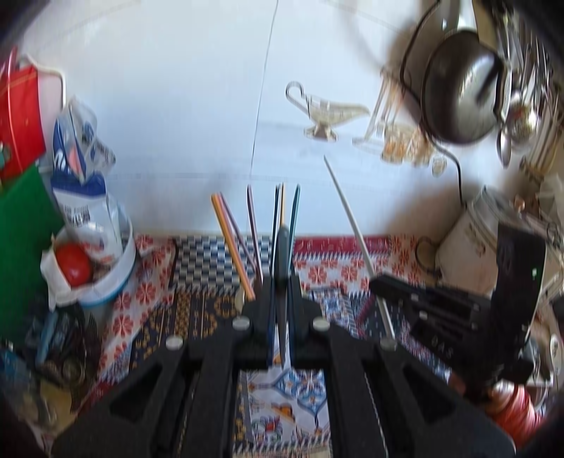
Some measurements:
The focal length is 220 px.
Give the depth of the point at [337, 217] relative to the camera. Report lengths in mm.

427

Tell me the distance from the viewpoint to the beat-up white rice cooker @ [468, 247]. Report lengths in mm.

363

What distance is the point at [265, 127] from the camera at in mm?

286

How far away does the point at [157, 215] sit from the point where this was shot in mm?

362

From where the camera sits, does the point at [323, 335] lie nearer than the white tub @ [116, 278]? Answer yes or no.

yes

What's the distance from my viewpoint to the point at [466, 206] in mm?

426

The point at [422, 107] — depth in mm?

251

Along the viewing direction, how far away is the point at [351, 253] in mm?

475

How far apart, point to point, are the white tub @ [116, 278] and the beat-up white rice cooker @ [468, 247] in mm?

692

